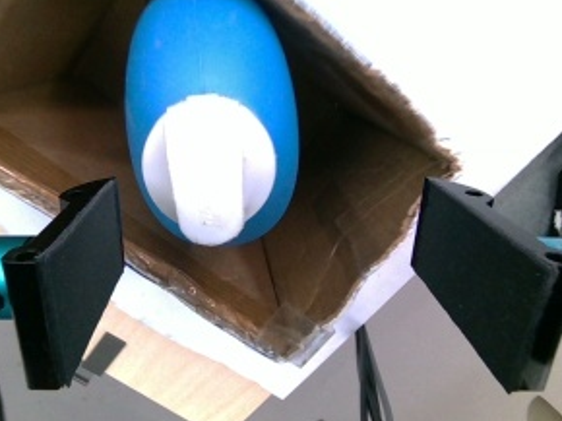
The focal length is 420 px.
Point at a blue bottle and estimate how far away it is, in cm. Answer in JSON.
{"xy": [210, 109], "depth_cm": 9.8}
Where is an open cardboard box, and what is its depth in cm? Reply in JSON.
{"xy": [16, 70], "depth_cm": 17.8}
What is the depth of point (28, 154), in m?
0.151
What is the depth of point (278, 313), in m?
0.148
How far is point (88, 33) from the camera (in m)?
0.251
